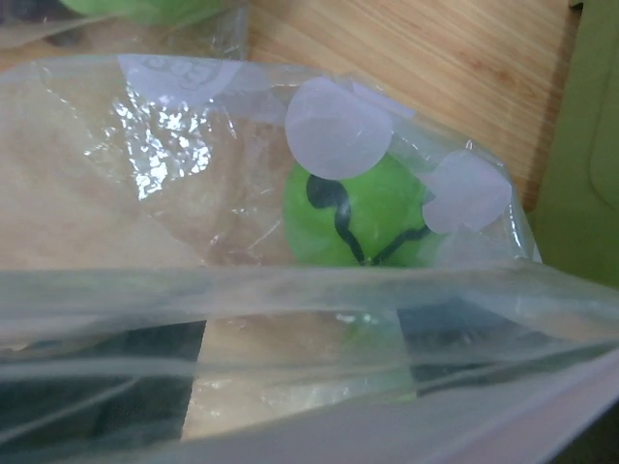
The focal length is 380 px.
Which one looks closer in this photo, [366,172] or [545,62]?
[366,172]

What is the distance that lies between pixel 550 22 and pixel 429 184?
0.457ft

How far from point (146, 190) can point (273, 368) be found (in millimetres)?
124

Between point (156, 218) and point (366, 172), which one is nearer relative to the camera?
point (366, 172)

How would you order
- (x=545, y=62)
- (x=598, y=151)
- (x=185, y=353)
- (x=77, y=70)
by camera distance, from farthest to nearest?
(x=545, y=62) > (x=77, y=70) > (x=598, y=151) > (x=185, y=353)

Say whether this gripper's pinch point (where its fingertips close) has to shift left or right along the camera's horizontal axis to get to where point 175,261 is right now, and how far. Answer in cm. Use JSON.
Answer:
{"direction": "left", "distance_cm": 7.3}

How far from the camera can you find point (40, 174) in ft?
0.68

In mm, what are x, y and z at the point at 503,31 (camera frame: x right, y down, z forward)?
(120, -121, 225)

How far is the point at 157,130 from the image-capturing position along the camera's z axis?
20.8 cm

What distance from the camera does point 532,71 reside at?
227 millimetres

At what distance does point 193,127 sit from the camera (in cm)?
20.9

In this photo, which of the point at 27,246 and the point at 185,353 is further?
the point at 27,246

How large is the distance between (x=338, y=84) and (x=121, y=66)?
12.1 centimetres

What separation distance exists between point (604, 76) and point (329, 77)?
133 mm

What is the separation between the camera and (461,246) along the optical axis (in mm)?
194

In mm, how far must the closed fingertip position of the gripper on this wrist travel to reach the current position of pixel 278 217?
71

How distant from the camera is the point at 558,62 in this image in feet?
0.75

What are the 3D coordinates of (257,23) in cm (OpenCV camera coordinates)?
(-2.7, -11.9, 21.3)

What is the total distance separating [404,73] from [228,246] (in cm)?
14.5

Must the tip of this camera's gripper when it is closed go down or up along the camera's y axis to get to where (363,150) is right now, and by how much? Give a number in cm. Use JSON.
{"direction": "up", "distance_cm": 6.1}

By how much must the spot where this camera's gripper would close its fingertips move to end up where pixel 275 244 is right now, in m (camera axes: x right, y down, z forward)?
(-0.016, -0.012, 0.065)

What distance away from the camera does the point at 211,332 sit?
215mm

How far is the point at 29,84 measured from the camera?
0.673ft

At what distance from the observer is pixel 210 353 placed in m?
0.21

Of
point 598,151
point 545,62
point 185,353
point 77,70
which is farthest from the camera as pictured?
point 545,62

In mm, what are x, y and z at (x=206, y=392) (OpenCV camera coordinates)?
(-58, 95, 217)

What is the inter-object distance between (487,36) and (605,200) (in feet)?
0.41
